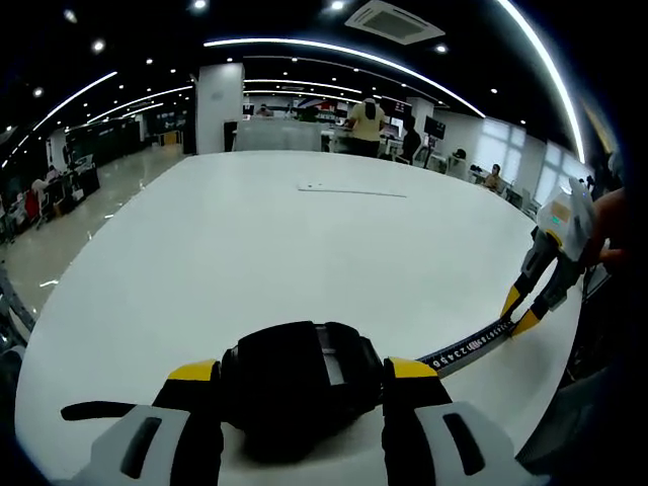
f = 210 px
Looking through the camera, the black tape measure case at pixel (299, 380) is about 0.073 m away.
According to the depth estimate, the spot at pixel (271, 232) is 0.311 m from the camera.
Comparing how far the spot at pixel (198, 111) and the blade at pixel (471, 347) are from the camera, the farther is the spot at pixel (198, 111).
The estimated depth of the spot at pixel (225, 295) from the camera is 0.205 m.
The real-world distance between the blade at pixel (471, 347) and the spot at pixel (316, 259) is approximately 0.208 m.
